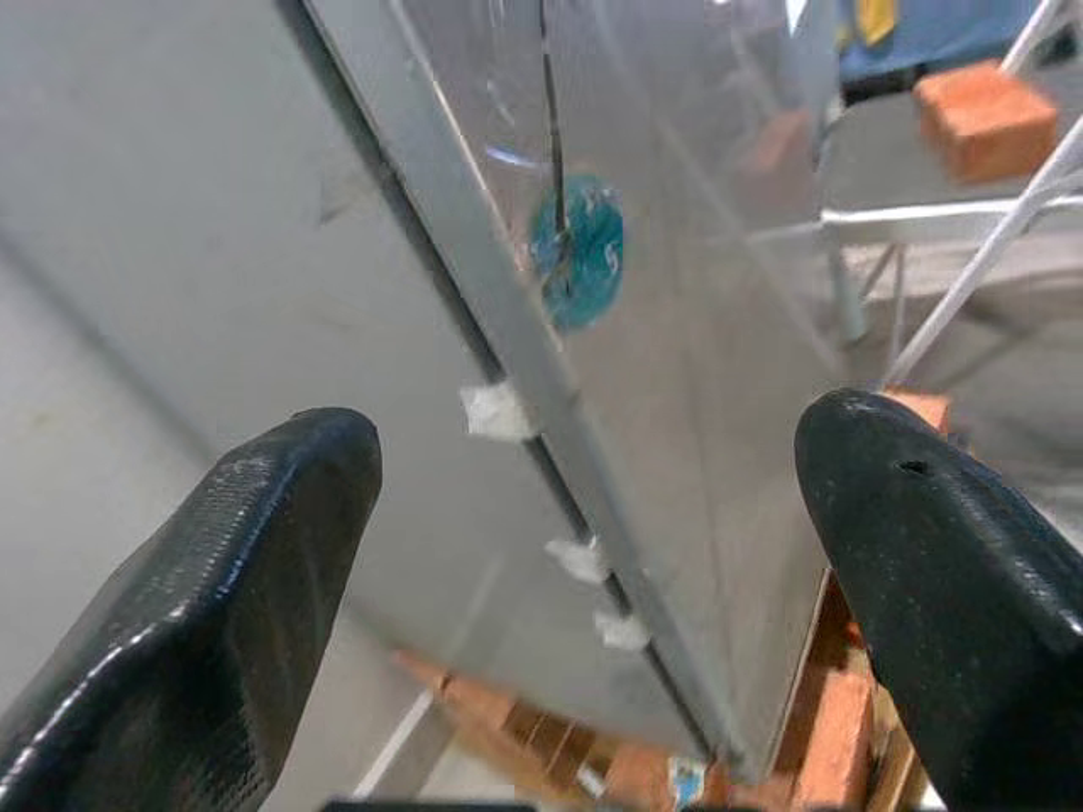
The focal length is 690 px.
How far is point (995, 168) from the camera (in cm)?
80.1
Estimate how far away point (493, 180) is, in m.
0.29
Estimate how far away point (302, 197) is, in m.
0.30
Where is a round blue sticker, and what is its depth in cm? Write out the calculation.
Position in the image: (576, 254)
Edge pixels: (576, 175), (576, 329)
Size in pixels = 329 − 175 = 154 px
Actual size ≈ 7.3 cm
Depth = focal length × actual size ÷ size in pixels = 690 × 7.3 ÷ 154 = 32.7 cm
